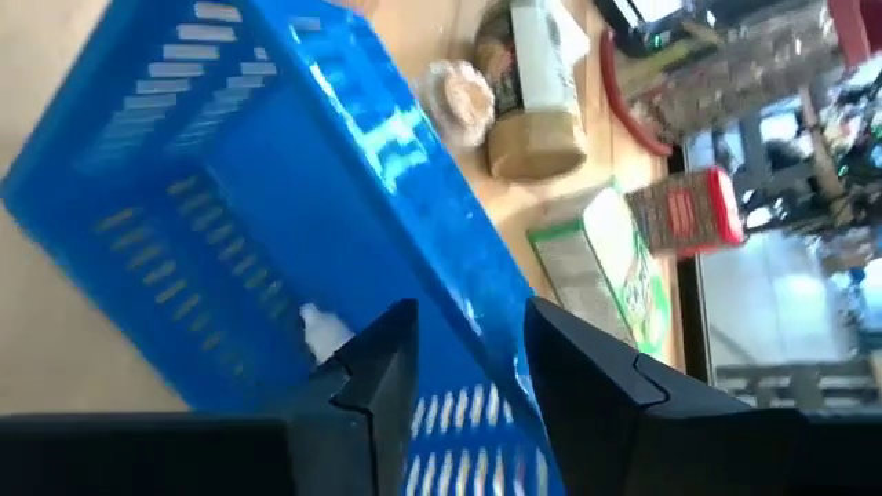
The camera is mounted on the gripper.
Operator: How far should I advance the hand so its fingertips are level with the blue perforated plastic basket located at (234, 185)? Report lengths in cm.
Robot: About 6.0cm.
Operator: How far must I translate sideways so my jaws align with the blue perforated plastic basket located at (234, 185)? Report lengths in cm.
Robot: Left 8.3cm.
